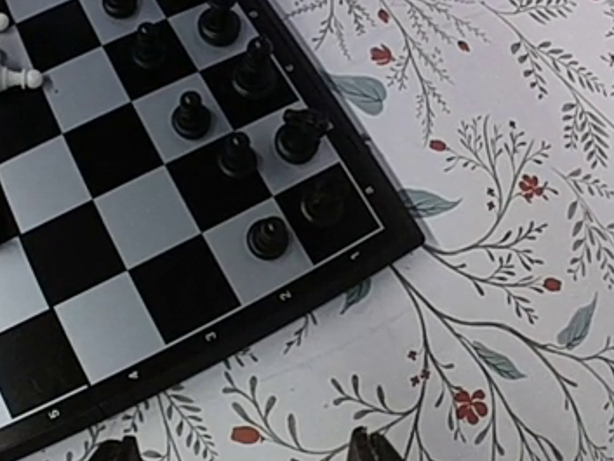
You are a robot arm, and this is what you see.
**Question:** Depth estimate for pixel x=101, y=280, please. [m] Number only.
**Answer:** 0.210

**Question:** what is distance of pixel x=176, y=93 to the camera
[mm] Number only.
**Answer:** 236

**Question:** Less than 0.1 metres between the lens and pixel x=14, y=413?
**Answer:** no

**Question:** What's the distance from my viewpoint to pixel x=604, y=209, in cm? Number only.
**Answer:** 27.6

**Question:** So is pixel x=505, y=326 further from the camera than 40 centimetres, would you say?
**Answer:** no

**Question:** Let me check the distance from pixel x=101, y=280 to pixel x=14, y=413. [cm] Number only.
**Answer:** 6.0

